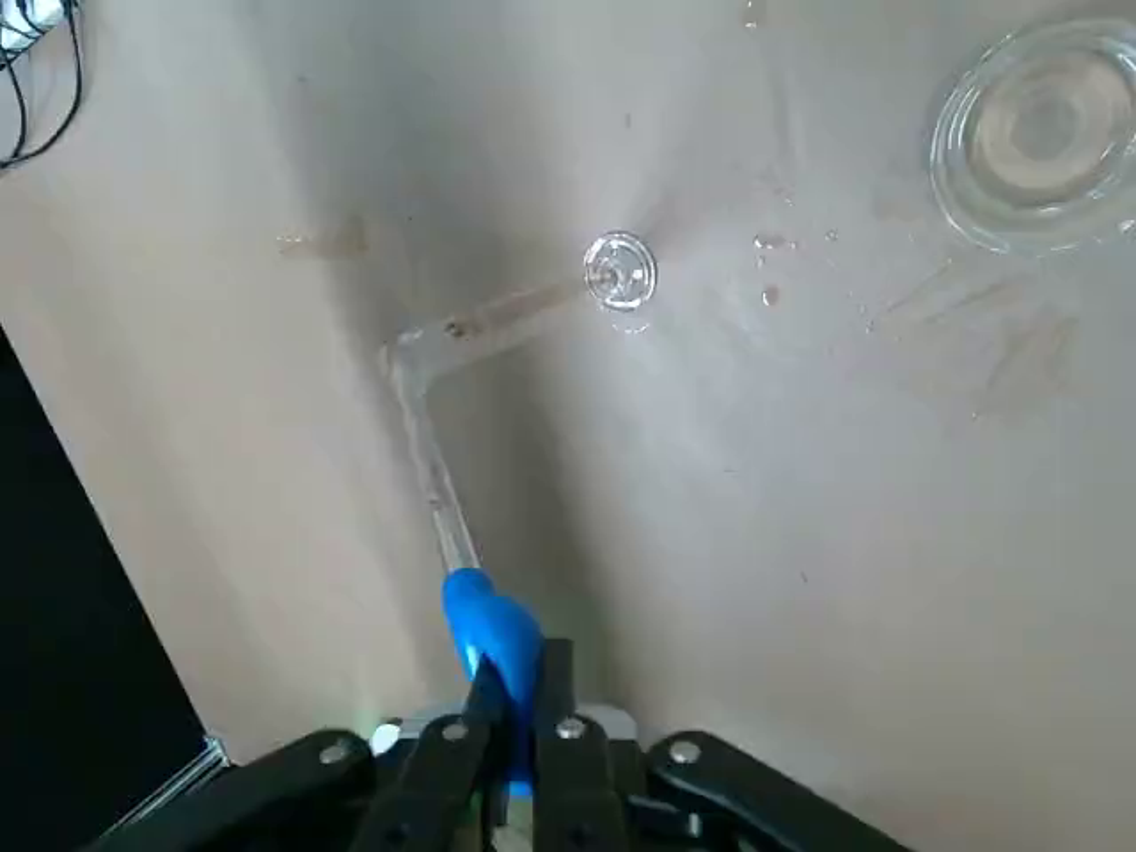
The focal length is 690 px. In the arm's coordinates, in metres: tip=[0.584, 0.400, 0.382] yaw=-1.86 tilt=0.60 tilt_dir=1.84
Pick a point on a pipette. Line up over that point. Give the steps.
Pipette: at (464, 586)
Spot straight below the gripper: (848, 303)
Gap right in the image ≈ -0.014 m
Gap up in the image ≈ 0.021 m (measured in the arm's xy plane; from this camera angle, the point appears below the landing spot)
Image right, in the arm's axes = (cos(yaw), sin(yaw)) = (cos(-1.86), sin(-1.86)) = (-0.285, -0.958)
Image up, in the arm's axes = (-sin(yaw), cos(yaw)) = (0.958, -0.285)
Move = gap right · image right + gap up · image up = -0.014 · (-0.285, -0.958) + 0.021 · (0.958, -0.285) = (0.024, 0.007) m
New position = tip + move = (0.584, 0.400) + (0.024, 0.007) = (0.608, 0.407) m
Distance to move = √(0.024² + 0.007²) = 0.025 m
Lined up already (within 0.02 m)? 0.025 ≥ 0.02, so no
